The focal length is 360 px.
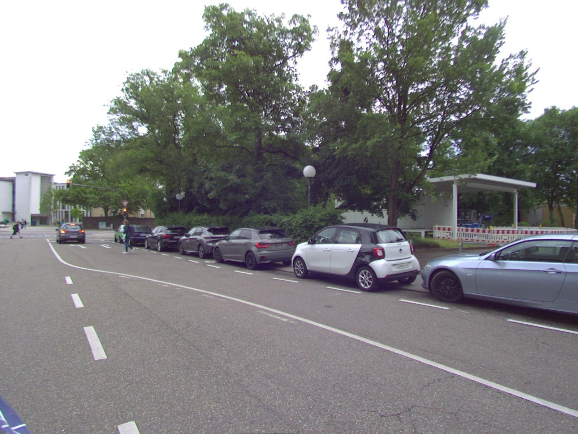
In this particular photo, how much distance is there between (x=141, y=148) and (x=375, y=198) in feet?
73.9

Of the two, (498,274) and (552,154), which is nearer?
(498,274)

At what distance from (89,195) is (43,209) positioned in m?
21.4

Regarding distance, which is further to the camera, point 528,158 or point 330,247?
point 528,158

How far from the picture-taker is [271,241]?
12.1 meters

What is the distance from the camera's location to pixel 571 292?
578 cm

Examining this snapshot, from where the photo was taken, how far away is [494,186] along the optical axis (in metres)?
30.3

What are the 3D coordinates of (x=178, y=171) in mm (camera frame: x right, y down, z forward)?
(-8662, -3419, 27896)

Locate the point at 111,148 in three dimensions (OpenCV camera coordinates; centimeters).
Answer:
(-1597, -600, 3183)

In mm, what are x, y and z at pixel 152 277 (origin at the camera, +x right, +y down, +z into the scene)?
(-3818, 1654, 9940)

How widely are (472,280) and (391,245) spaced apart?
1.92m

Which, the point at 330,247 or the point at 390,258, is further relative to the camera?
the point at 330,247

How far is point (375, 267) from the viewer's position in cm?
820

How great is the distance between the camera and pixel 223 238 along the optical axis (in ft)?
44.9

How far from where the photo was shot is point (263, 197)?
21.7 metres

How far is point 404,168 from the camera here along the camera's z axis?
57.2 ft

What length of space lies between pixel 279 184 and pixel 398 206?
8.61 metres

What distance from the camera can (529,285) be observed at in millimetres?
6250

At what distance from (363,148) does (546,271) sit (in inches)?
316

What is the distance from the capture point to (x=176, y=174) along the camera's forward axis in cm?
2883

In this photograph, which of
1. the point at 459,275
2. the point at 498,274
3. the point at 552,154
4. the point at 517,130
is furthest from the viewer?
the point at 552,154

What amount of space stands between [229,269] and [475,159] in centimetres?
1178

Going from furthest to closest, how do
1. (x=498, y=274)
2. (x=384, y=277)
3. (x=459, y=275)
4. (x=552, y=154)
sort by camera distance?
(x=552, y=154) > (x=384, y=277) > (x=459, y=275) > (x=498, y=274)
